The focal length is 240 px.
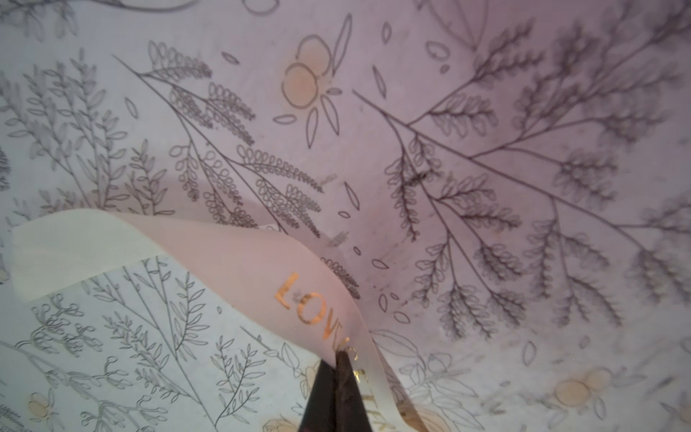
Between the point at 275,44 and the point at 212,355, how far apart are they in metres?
0.11

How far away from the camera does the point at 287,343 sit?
3.82 inches

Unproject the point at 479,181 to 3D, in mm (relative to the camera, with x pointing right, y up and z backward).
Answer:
(43, 12, -72)

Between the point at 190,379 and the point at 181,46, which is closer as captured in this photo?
the point at 181,46

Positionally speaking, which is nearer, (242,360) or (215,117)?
(215,117)

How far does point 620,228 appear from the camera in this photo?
71 millimetres

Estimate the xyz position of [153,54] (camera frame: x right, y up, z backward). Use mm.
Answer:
(-53, 47, -71)

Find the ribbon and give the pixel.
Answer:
[224,262]

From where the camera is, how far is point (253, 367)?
10.2 centimetres

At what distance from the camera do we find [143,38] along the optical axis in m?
0.07

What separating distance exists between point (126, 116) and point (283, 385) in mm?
109

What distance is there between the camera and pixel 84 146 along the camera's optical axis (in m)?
0.08

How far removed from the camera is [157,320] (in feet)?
0.33

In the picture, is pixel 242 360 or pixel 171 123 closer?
pixel 171 123

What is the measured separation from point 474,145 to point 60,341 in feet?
0.61

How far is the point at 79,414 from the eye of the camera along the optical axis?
124mm

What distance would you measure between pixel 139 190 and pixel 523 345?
145mm

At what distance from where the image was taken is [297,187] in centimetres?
7.8
